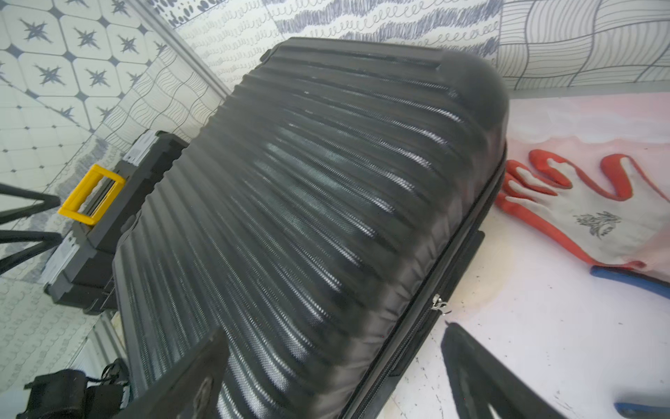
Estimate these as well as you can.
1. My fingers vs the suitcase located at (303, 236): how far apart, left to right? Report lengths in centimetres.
2.2 centimetres to the left, approximately.
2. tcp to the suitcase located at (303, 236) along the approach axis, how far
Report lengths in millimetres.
Estimated 83 millimetres.
